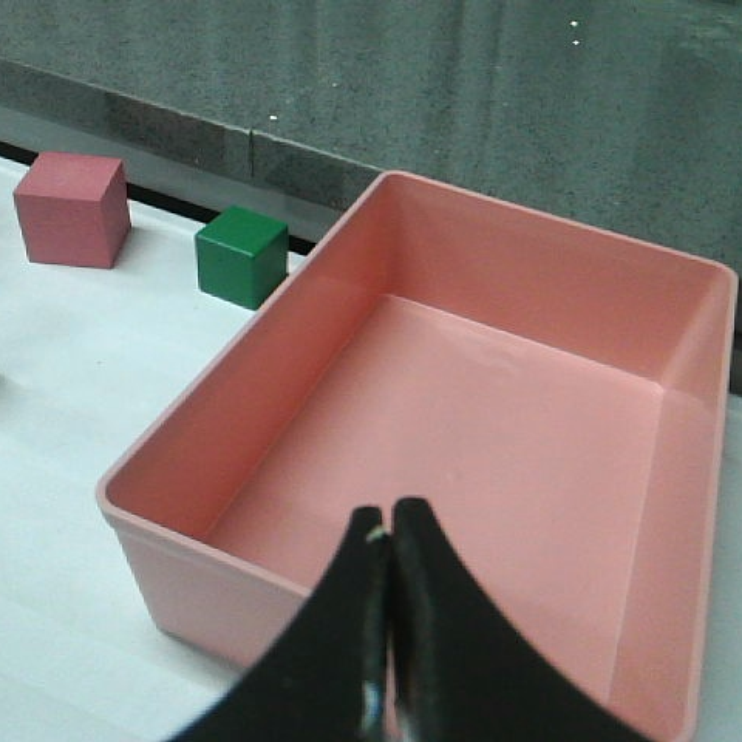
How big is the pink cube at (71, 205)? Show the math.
True size ≈ 8.3 cm
Opposite edges: (71, 153), (71, 265)
Size in pixels = 265 - 153 = 112 px
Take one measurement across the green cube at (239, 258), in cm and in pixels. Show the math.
True size ≈ 6.7 cm
Opposite edges: (224, 299), (256, 214)
Size in pixels = √((256 - 224)² + (299 - 214)²) = 91 px
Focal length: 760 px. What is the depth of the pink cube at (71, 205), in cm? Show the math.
Depth = focal length · true size / size in pixels = 760 · 8.3 / 112 = 56.3 cm
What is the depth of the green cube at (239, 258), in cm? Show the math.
Depth = focal length · true size / size in pixels = 760 · 6.7 / 91 = 56.0 cm
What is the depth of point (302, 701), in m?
0.066
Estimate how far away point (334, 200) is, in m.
0.565
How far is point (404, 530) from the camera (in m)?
0.101
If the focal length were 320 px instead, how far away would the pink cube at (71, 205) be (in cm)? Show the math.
Depth = focal length · true size / size in pixels = 320 · 8.3 / 112 = 23.7 cm
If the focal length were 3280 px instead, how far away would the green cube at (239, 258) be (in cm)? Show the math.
Depth = focal length · true size / size in pixels = 3280 · 6.7 / 91 = 241.5 cm
